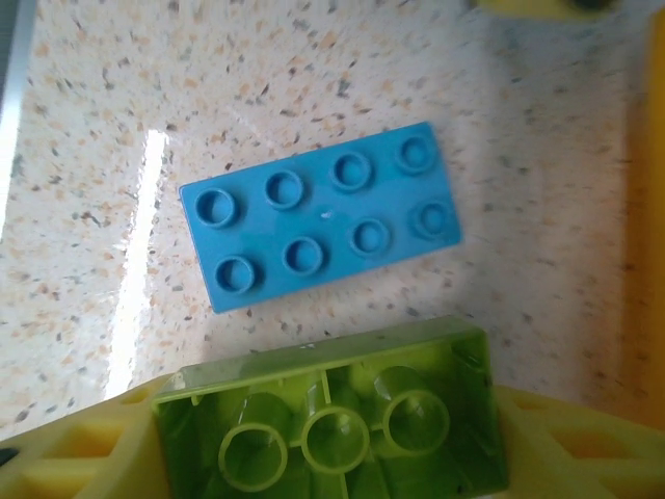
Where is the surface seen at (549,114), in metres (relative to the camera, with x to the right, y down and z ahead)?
(0.065, -0.042, 0.122)

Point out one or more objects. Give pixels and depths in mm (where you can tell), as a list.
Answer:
- light green lego (333, 416)
- blue lego (317, 213): 97 mm
- orange bin wall (655, 208)

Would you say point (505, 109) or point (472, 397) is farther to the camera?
point (505, 109)

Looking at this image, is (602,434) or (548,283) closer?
(602,434)

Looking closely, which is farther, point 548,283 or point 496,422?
point 548,283

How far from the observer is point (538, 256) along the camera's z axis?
12.1cm

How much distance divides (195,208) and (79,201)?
1.71 inches

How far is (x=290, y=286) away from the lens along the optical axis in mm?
96

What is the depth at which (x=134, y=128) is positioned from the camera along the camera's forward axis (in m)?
0.113

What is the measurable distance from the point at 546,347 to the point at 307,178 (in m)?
0.087

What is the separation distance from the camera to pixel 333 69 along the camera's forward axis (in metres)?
0.117

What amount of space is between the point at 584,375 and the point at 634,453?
0.225 ft

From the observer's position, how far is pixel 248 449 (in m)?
0.086

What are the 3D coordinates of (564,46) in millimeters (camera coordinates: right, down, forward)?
(70, -63, 122)

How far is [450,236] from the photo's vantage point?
100mm

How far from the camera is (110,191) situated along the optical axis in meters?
0.112

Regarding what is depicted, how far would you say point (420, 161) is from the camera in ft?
0.330

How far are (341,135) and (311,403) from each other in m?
0.073
